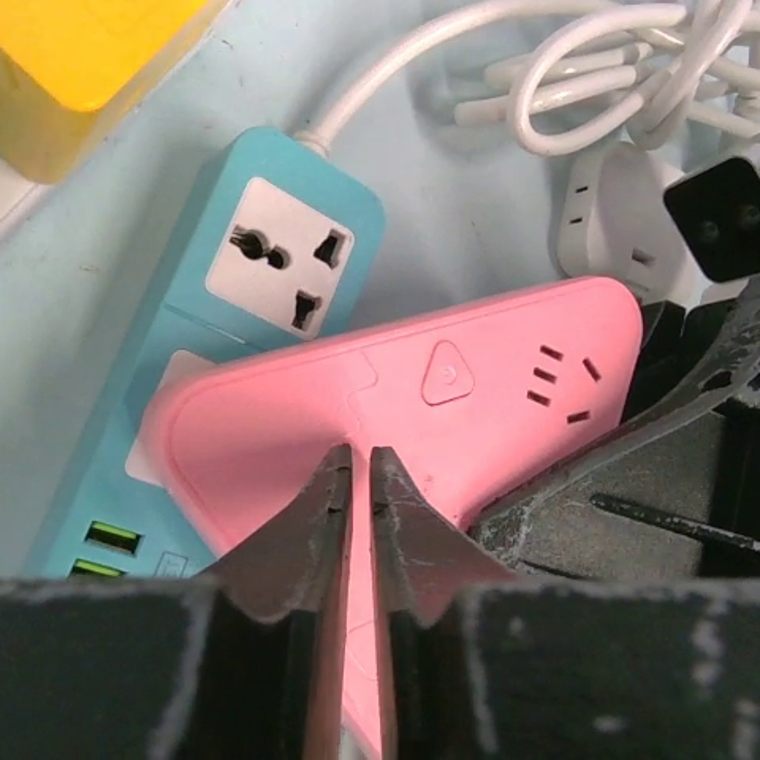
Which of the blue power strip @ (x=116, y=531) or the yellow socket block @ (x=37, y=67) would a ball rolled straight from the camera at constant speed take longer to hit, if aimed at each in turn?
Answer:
The blue power strip
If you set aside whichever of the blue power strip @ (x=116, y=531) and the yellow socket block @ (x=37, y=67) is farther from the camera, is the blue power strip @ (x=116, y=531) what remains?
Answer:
No
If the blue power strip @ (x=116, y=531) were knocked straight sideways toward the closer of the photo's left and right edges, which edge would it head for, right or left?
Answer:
Left
